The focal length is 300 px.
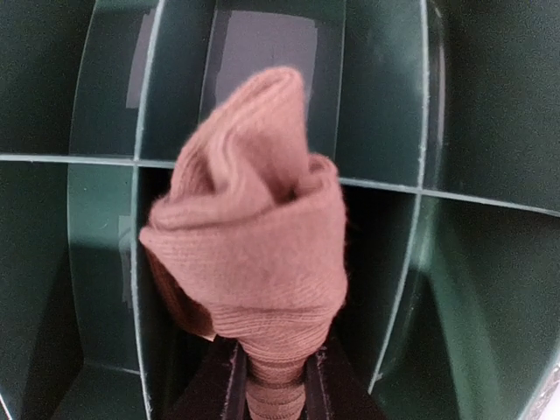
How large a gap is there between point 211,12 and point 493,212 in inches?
5.41

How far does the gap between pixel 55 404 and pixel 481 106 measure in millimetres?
229

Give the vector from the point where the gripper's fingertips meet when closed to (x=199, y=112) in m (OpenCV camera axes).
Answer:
(-0.030, -0.070, 0.033)

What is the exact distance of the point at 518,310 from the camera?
76 millimetres

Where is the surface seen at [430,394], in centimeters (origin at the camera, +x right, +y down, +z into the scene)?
(7.6, 8.8, 11.2)

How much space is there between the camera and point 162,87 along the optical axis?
60 mm

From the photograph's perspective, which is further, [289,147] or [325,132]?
[325,132]

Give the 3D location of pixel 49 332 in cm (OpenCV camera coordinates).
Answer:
(-9.5, 5.3, 9.7)

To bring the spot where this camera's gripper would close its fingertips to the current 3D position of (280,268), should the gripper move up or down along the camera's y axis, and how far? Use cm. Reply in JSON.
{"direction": "up", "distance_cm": 1.9}

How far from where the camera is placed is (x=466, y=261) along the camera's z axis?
10.8 centimetres

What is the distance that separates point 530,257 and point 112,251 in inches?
6.47

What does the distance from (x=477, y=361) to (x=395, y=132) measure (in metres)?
0.097

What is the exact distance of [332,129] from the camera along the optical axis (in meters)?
0.121

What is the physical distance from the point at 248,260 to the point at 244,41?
3.88 inches

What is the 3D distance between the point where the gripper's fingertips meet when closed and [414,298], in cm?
9.3

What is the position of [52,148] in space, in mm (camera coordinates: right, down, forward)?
(-89, -25, 98)

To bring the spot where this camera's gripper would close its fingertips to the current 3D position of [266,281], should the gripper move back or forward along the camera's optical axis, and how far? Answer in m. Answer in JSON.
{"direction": "back", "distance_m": 0.024}

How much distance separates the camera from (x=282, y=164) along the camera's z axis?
0.197 ft

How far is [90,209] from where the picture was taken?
116mm

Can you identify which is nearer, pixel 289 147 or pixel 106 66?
pixel 289 147

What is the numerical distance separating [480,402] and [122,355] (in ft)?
0.540

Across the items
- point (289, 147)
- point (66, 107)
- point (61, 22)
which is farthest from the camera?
point (66, 107)

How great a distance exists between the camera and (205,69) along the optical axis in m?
0.112

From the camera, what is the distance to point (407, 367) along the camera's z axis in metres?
0.134

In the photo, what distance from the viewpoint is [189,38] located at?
0.077m

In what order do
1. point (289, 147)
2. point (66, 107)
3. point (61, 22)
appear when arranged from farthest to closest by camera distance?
point (66, 107) > point (61, 22) > point (289, 147)

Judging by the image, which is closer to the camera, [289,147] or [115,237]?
[289,147]
